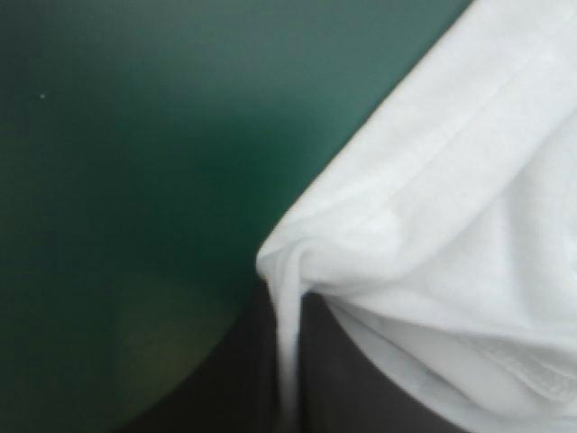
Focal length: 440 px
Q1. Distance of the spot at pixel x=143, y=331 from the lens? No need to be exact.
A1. Approximately 11 cm

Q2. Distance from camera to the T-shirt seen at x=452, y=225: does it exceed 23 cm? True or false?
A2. False

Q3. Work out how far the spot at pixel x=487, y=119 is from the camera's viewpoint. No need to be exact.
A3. Approximately 10 cm

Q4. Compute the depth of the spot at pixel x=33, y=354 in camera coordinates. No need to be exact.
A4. Approximately 11 cm

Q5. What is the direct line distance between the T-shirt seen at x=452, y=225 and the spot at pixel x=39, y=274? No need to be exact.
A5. Approximately 10 cm

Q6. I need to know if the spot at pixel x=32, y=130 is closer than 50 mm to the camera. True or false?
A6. False

